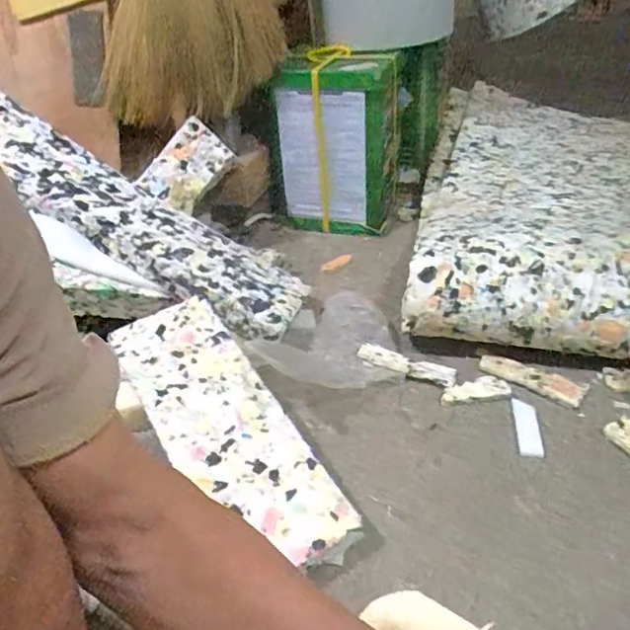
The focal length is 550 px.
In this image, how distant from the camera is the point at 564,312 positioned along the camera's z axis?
74.6 centimetres

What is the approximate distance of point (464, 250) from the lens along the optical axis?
2.673ft

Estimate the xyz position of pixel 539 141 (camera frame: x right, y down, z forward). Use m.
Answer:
(0.529, -0.408, 1.305)

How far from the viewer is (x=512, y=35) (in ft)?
5.11

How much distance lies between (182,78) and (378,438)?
734 millimetres

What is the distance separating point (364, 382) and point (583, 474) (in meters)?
0.30

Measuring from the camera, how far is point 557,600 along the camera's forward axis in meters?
0.55

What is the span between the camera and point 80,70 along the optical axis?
1018mm

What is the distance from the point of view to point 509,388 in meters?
0.77

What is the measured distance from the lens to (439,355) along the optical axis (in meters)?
0.86

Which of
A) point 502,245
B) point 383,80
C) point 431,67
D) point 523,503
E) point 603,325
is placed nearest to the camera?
point 523,503

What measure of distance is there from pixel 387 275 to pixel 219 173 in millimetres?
367

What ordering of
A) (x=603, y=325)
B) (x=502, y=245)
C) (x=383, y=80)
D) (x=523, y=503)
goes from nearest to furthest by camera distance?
(x=523, y=503), (x=603, y=325), (x=502, y=245), (x=383, y=80)

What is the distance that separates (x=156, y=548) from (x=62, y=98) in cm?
98.2

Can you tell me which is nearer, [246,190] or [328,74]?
[328,74]

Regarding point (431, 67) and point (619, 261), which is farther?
point (431, 67)

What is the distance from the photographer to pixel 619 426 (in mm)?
704

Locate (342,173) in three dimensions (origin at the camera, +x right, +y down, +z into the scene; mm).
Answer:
(56, -294, 1148)

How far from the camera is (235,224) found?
1.18 meters

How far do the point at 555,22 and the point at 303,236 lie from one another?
2.907 ft

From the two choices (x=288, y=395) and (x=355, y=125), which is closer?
(x=288, y=395)

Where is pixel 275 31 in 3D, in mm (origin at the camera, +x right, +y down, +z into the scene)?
(-71, -501, 977)

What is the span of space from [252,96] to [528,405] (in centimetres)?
77.2
